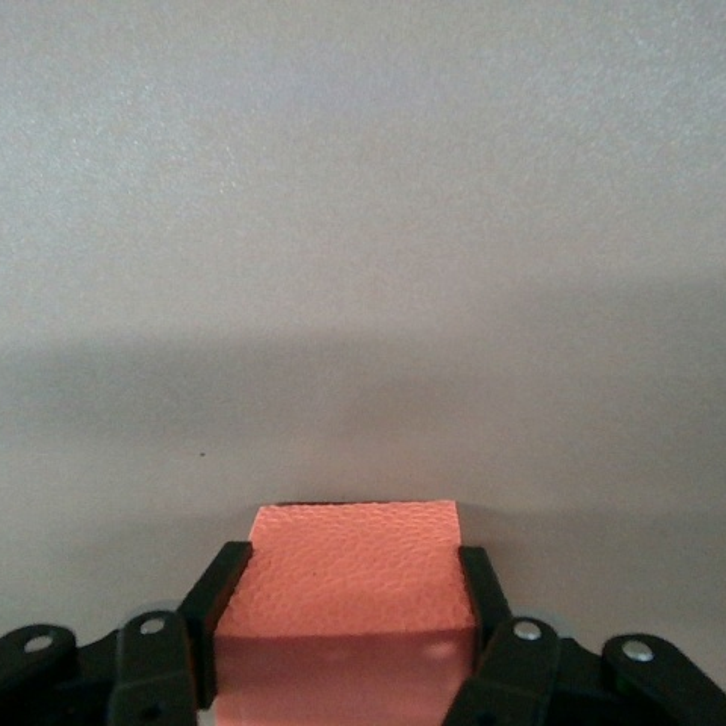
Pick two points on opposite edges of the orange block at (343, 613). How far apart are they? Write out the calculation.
Physical size ~ 5.3 cm
Edge pixels: (226, 613), (471, 613)
Size in the image = 471 - 226 = 245 px
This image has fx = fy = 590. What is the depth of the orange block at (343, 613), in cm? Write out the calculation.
Distance = focal length * physical size / size in the image = 590 * 5.3 / 245 = 12.8 cm
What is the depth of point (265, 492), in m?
0.178
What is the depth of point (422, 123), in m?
0.150
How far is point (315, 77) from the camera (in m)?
0.150
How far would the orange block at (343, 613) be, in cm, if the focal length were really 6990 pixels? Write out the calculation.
Distance = focal length * physical size / size in the image = 6990 * 5.3 / 245 = 151.2 cm
